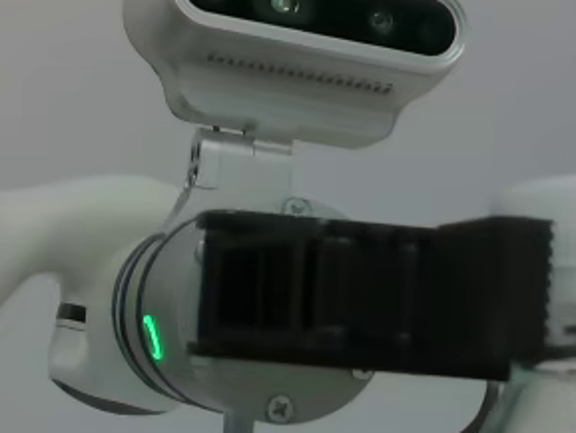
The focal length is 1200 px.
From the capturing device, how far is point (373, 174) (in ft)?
2.38

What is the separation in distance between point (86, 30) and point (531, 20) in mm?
257

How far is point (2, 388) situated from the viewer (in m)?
0.71

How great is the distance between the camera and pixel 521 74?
0.72 metres

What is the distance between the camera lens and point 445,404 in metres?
0.75

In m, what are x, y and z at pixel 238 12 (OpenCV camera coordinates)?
(-0.011, -0.045, 0.276)

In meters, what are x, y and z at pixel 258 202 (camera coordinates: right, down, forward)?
(-0.008, -0.004, 0.322)

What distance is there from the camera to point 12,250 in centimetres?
35.7

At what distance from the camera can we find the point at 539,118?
2.390ft

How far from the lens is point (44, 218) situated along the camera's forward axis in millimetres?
361

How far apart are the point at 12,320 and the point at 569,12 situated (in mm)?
371

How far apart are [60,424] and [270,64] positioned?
0.47m

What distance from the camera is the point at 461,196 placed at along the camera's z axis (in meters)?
0.73

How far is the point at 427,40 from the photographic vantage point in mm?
289

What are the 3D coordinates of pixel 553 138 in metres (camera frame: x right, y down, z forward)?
(0.160, -0.047, 0.731)
